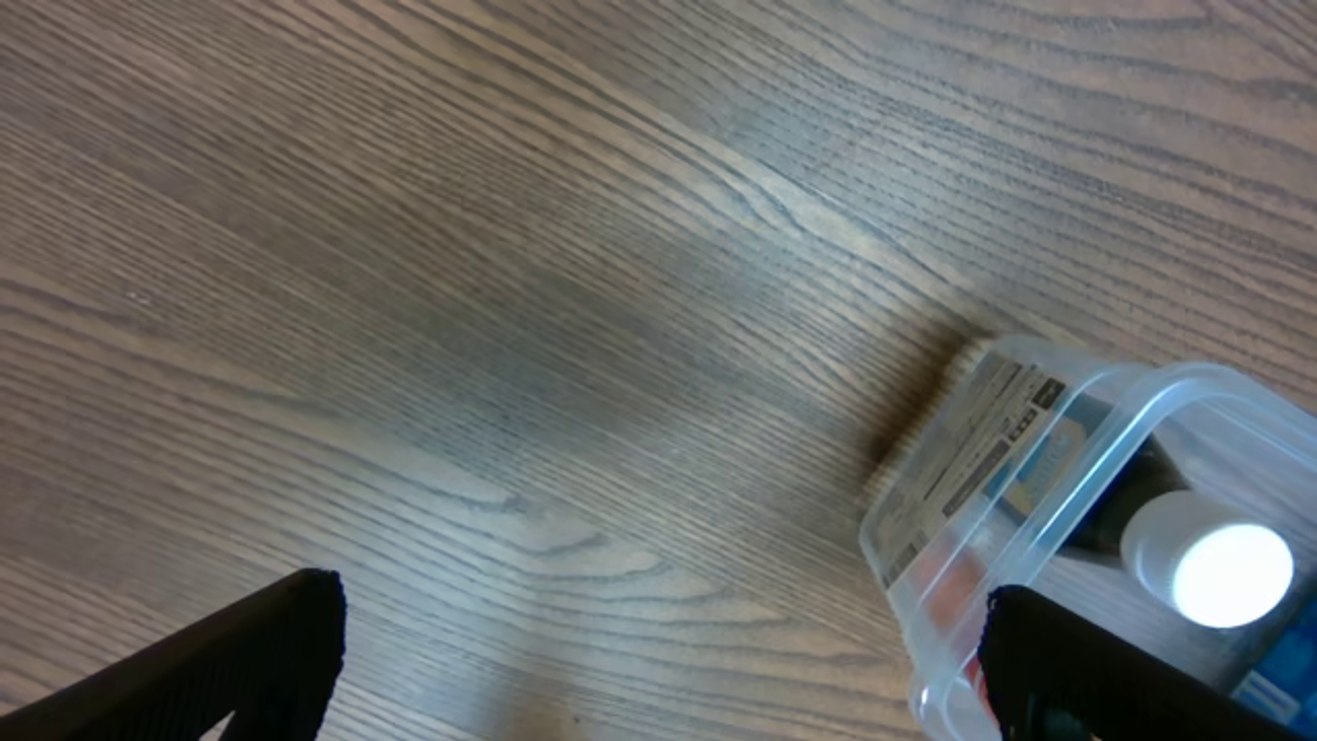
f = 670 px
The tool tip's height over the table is 173 mm.
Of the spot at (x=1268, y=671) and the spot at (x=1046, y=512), the spot at (x=1046, y=512) is higher.
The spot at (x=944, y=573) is 71 mm above the table.
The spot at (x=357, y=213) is 0 mm above the table.
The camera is 255 mm above the table.
